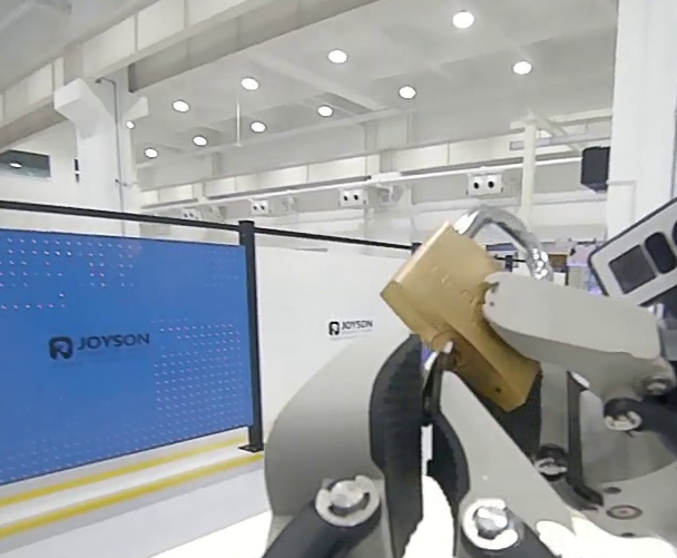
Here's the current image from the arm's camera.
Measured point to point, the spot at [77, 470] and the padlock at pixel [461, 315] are 2.42 metres apart.
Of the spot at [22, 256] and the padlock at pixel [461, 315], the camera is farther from the spot at [22, 256].
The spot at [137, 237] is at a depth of 2.42 metres.
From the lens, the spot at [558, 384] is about 0.15 metres away.
